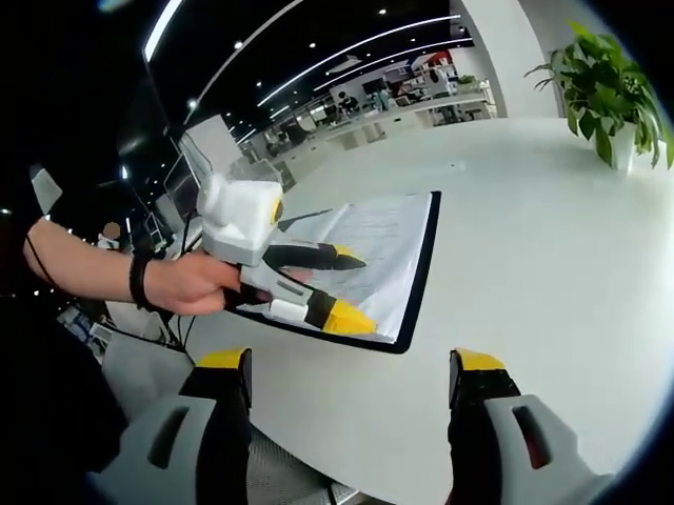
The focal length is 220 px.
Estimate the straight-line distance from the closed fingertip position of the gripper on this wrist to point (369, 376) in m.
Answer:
0.082

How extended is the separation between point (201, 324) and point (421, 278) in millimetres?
443

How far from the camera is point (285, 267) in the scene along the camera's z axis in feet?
0.827

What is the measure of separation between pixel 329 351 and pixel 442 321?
0.124m

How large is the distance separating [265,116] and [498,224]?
18.160 ft

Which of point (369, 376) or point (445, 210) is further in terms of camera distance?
point (445, 210)

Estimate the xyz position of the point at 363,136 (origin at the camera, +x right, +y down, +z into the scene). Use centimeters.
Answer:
(30.0, -194.8, 320.1)

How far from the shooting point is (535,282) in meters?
0.168

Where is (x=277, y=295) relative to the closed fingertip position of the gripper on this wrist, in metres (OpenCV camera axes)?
(-0.062, -0.029, 0.058)

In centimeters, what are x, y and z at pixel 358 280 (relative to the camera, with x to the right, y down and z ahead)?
(1.7, 2.9, 28.1)

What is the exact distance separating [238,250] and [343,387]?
15.9cm

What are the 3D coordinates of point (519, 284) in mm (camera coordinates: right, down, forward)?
(182, 29, 179)

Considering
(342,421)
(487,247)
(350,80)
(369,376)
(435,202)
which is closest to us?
(342,421)

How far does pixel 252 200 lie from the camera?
16.8cm

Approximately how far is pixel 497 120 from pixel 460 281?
0.923 m

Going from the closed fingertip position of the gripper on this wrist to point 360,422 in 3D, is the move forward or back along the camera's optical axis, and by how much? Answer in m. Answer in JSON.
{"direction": "forward", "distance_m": 0.027}

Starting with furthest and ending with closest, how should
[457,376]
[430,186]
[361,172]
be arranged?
[361,172] > [430,186] > [457,376]

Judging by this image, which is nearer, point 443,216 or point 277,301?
point 277,301

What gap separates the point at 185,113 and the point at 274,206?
4.773 m

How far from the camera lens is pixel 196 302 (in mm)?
189

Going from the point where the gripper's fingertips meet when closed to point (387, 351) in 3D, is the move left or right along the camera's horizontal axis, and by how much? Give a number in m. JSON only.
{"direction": "right", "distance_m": 0.036}

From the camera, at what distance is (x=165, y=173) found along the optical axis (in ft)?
11.463

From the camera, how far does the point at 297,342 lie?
0.844 ft

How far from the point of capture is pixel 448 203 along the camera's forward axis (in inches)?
13.61

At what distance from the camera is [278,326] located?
0.965ft

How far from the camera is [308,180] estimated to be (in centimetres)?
94.2
